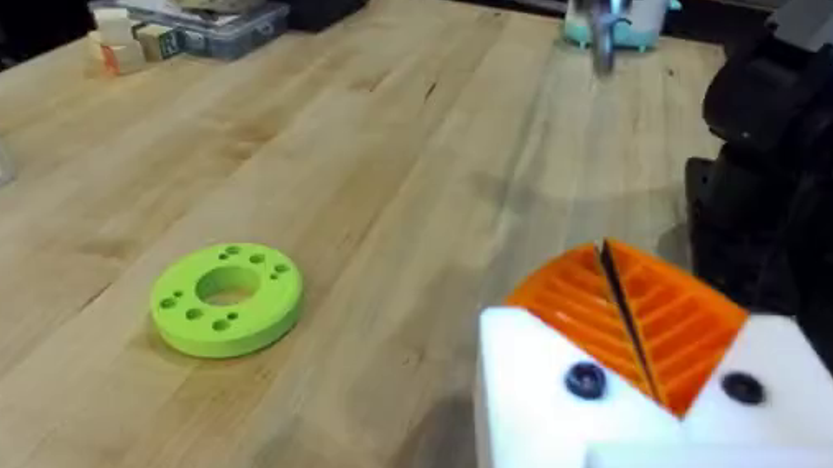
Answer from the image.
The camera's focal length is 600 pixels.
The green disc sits 38 centimetres from the camera.
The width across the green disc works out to 9 centimetres.
